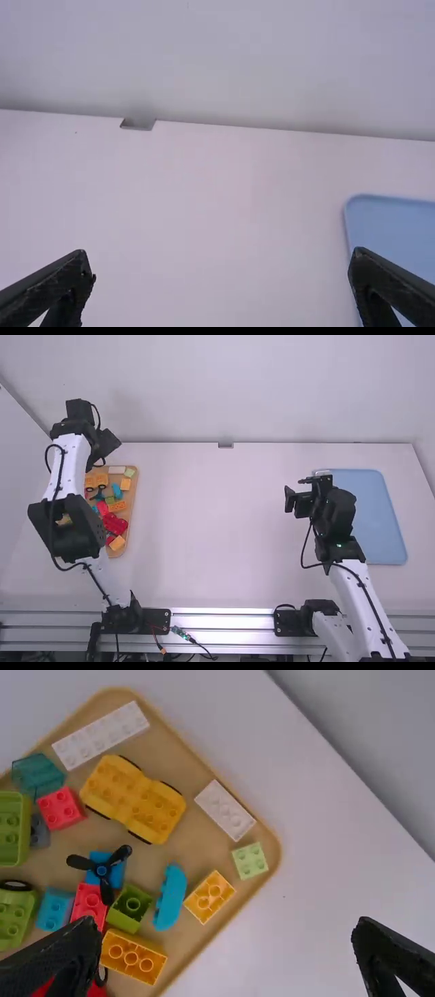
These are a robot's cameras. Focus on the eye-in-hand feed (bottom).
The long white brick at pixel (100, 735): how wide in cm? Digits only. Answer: 3.2
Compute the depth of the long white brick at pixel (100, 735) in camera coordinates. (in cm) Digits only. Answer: 27.5
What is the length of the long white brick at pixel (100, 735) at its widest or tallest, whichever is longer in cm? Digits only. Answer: 9.7
